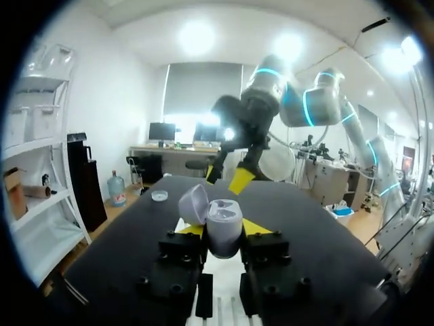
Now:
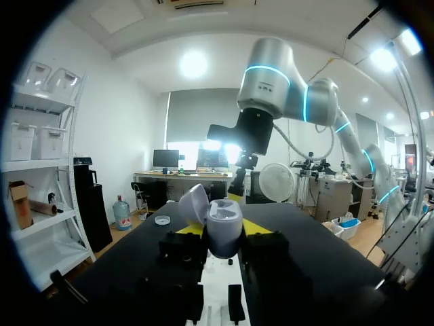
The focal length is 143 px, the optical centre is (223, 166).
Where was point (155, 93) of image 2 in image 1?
[154, 65]
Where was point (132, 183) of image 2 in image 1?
[127, 158]
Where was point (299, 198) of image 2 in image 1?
[295, 180]
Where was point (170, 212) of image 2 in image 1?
[167, 187]
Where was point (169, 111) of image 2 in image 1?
[168, 83]
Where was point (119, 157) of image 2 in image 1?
[114, 131]
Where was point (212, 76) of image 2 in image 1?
[216, 50]
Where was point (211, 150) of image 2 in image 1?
[209, 125]
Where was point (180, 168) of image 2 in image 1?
[176, 141]
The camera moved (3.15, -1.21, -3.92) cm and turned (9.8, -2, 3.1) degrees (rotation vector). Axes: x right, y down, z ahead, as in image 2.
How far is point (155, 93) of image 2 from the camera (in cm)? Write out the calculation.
In image 1: (154, 65)
Lens distortion: too large to triangulate
Estimated depth ≈ 260.7 cm
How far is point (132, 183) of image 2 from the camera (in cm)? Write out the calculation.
In image 1: (127, 158)
Lens distortion: too large to triangulate
Estimated depth ≈ 181.3 cm
